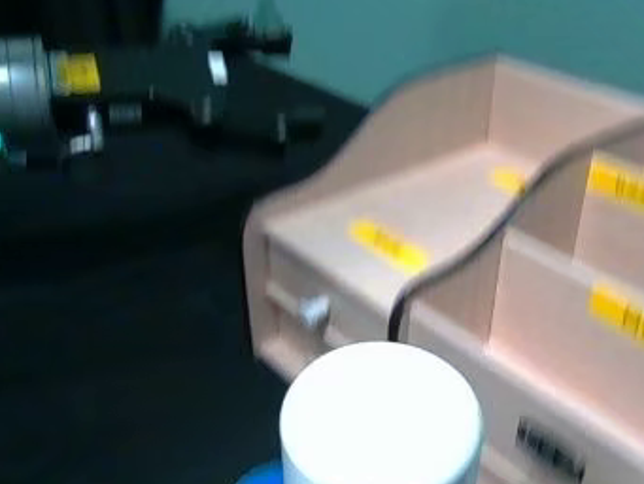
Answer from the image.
how far is the white round-capped plastic bottle at (378, 483) from the spot at (575, 220) in real life
[m] Answer in JSON.
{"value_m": 0.28}
How far back from the lens is the white round-capped plastic bottle at (378, 483), in m? Answer in JSON.
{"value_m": 0.11}
Work out how far the spot at (272, 80) is from the camera's viewpoint. [m] Answer in JSON.
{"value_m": 0.86}
Less than 0.19 meters between the lens and the spot at (575, 220)? Answer in JSON.
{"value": false}
The spot at (50, 307) is how far from the camera, in m? Answer in JSON.
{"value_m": 0.47}
What's the camera depth reading for the spot at (295, 59), in m? Answer in JSON.
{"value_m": 0.87}
